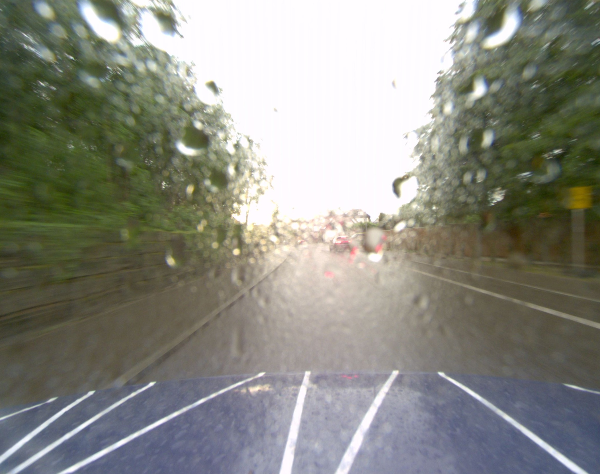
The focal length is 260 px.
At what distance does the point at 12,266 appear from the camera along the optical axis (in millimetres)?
4305

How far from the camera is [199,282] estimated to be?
966 centimetres

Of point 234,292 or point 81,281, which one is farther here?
point 234,292

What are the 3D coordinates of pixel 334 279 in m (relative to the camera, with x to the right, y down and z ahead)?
(1.36, 1.65, 10.01)

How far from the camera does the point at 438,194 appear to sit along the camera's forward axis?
45.8 feet

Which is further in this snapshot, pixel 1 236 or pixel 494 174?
pixel 494 174

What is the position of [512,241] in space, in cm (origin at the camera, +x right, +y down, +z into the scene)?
(944, 21, 1114)

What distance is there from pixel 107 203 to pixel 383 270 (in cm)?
1073

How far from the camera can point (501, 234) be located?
11469 millimetres

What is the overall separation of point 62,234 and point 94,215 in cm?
175

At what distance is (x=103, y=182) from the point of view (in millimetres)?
6804

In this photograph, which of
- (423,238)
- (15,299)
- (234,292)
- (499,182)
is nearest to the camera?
(15,299)

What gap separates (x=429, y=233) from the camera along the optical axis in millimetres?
17266

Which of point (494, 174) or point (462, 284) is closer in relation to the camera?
point (494, 174)

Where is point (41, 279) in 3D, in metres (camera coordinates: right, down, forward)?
(-4.36, 0.72, 4.54)

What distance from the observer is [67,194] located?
6.06m

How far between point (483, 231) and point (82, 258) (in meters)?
14.9

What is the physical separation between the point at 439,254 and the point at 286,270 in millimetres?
9960

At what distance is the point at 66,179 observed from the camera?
5991 mm

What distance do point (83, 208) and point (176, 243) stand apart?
314cm

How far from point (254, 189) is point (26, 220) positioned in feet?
91.8

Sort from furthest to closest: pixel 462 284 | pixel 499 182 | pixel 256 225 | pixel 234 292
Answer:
1. pixel 256 225
2. pixel 462 284
3. pixel 499 182
4. pixel 234 292

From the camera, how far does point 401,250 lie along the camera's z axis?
22477 mm
